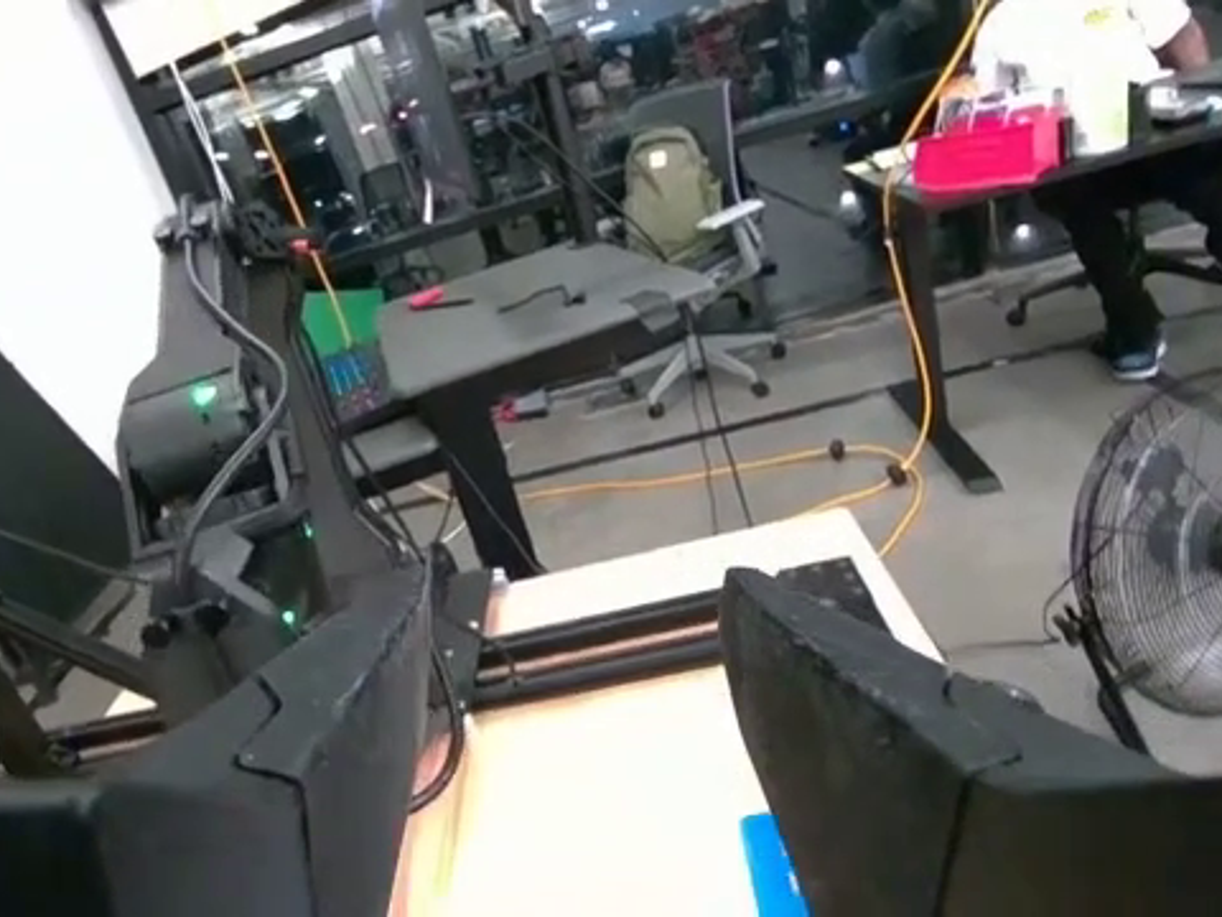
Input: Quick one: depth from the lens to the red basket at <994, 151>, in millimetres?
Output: Looks like 1981 millimetres.
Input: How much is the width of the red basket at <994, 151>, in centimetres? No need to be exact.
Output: About 17 centimetres, judging by the image.
